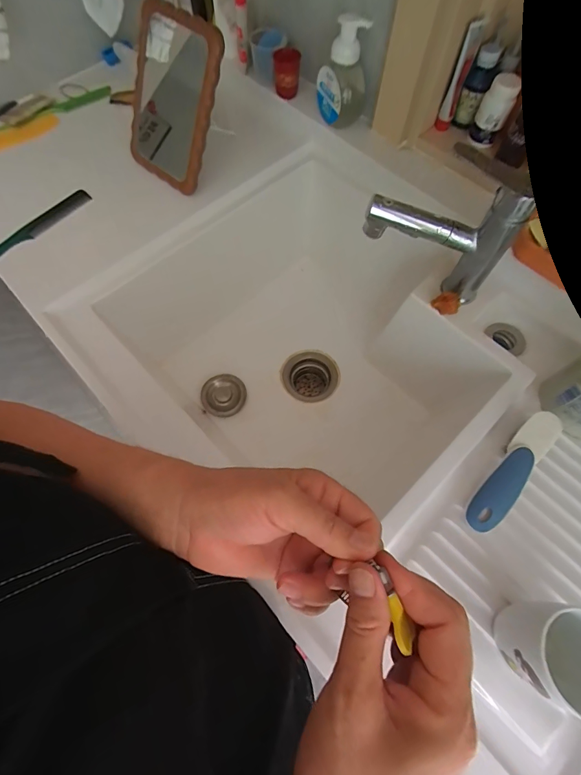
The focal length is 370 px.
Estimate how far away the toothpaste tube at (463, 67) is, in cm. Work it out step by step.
Opposite edges: (481, 16), (439, 130)
Actual span across the view ~ 18.0 cm
Span in the image = sqrt((481 - 439)**2 + (130 - 16)**2) = 121 px
Depth = focal length * actual span / span in the image = 370 * 18.0 / 121 = 55.0 cm
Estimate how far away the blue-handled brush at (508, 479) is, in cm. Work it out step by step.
Opposite edges: (551, 413), (473, 530)
Actual span across the view ~ 16.9 cm
Span in the image = sqrt((551 - 473)**2 + (530 - 413)**2) = 141 px
Depth = focal length * actual span / span in the image = 370 * 16.9 / 141 = 44.3 cm
